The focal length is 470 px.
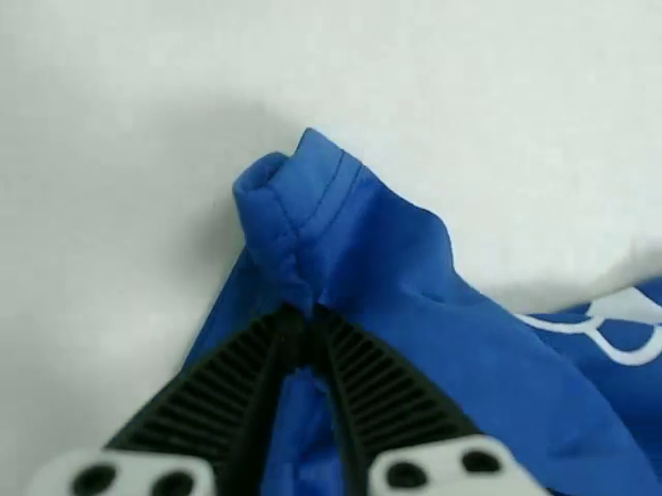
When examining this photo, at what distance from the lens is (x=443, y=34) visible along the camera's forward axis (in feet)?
0.46

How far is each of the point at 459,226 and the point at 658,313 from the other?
0.07 meters

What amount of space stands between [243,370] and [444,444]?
4.4cm

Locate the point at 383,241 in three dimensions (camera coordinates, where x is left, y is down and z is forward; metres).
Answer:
(-0.016, -0.002, 0.145)

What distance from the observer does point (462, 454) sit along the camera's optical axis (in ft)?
0.25

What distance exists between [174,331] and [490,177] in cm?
11.9

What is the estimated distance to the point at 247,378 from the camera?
100mm

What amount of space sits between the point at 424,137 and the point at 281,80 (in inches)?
1.87

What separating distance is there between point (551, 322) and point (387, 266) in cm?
6.3

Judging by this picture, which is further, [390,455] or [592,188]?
[592,188]

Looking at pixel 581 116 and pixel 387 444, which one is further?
pixel 581 116

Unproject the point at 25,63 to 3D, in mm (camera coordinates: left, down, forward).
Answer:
(93, -56, 142)

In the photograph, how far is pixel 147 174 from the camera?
15.0 centimetres

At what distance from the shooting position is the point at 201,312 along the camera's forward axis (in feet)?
0.54

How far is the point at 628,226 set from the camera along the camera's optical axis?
15.3 centimetres

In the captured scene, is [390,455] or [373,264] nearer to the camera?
[390,455]

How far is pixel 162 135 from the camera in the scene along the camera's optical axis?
5.80 inches

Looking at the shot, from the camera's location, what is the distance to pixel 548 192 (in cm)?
15.1

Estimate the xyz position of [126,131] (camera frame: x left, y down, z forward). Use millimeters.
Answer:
(64, -37, 147)

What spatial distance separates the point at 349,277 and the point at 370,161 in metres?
0.04

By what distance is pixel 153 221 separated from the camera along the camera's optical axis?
154mm
